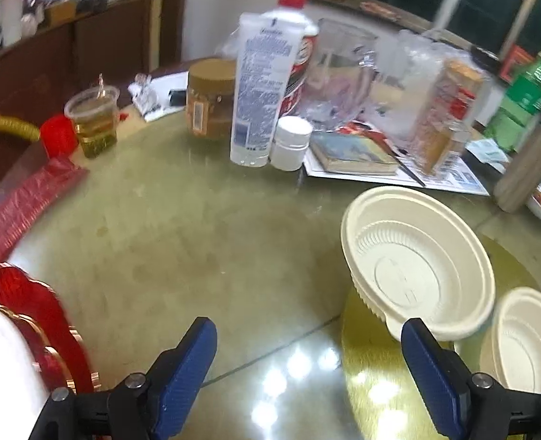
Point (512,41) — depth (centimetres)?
about 84.8 centimetres

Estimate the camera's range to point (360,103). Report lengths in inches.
about 12.4 inches

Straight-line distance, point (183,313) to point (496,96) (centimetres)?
about 163.7 centimetres

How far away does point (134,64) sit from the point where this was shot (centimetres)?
about 116.0 centimetres

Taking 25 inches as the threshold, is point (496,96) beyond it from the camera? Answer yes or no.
yes

